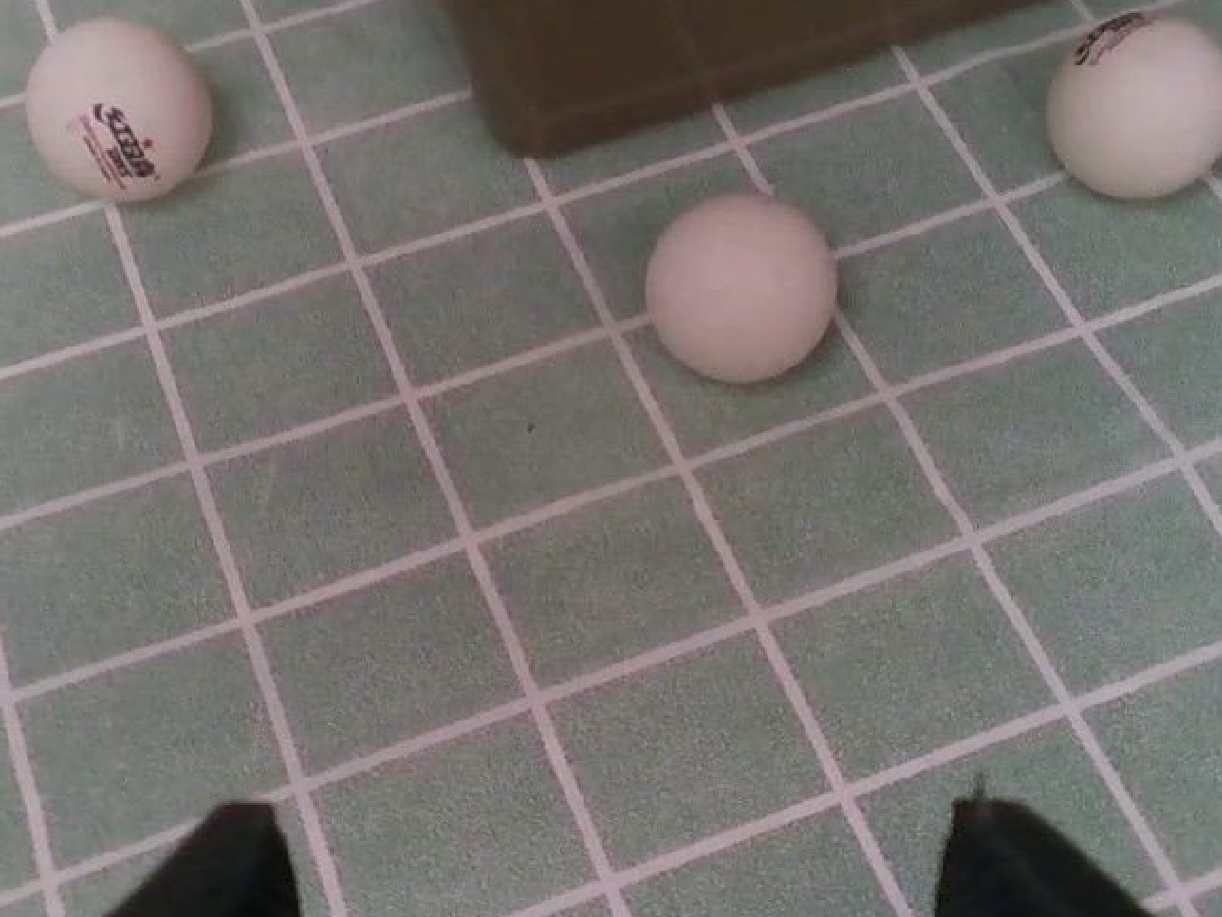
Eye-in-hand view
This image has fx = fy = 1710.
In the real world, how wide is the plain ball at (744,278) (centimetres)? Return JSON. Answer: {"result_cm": 3.8}
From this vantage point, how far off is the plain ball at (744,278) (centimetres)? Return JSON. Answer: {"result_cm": 34.6}
